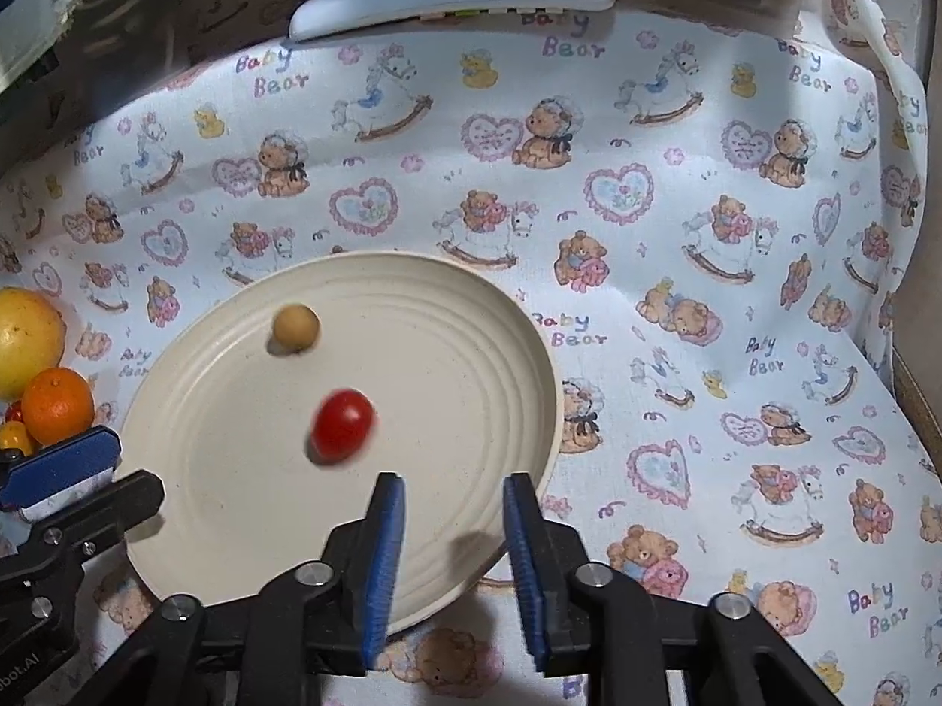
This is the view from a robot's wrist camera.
If the left half of the photo were blacked out, could you still see the part of the cloth at pixel column 715, row 201?
yes

Which thirds line could the small tan round fruit at pixel column 297, row 326 reach without crossing the centre of the frame: left or right?
left

Say someone nudges the cloth at pixel column 715, row 201 straight away from the middle of the picture. Would it slide left or right?
right

